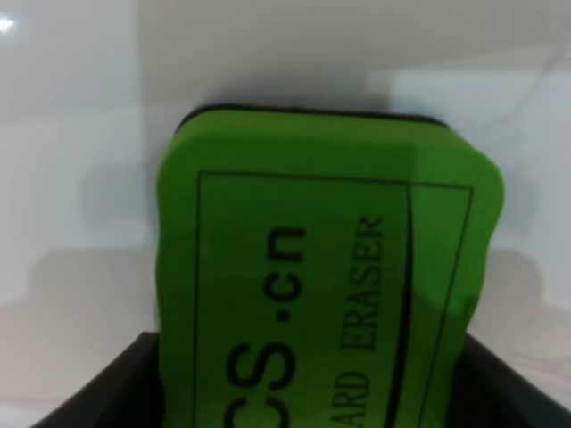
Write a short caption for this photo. Green board eraser above a pale surface
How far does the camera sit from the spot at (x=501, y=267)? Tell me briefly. The distance from the camera to the spot at (x=501, y=267) is 5 inches.
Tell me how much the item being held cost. Can't tell from the photo.
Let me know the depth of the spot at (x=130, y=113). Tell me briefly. The camera sees the spot at (x=130, y=113) at a depth of 4 inches.
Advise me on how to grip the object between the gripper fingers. Hold it firmly by its sides.
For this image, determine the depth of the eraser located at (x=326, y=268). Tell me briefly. In camera coordinates, the eraser located at (x=326, y=268) has a depth of 4 inches.
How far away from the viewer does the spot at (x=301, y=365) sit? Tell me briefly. The distance between the lens and the spot at (x=301, y=365) is 4 inches.
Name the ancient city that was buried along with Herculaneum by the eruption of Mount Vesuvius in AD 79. Pompeii was buried along with Herculaneum by that eruption.
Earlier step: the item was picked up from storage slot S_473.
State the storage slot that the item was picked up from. The item was picked up from storage slot S_473.
